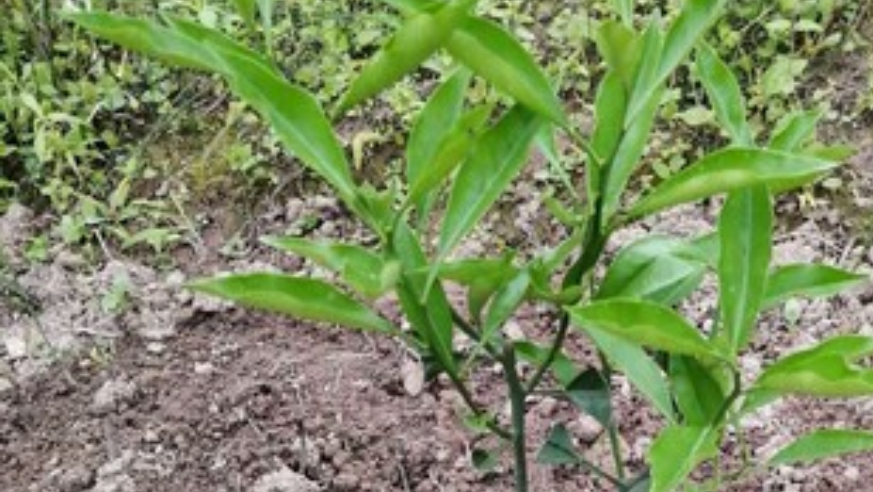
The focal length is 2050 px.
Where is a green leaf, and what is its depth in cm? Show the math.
Pixel: (730, 176)
Endpoints: (628, 213), (829, 162)
Apparent size = sqrt((829 - 628)**2 + (213 - 162)**2) = 207 px
True size ~ 9.1 cm
Depth = focal length * true size / apparent size = 2050 * 9.1 / 207 = 90.1 cm
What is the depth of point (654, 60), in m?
0.920
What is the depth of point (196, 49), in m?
0.895
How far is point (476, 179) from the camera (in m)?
0.977
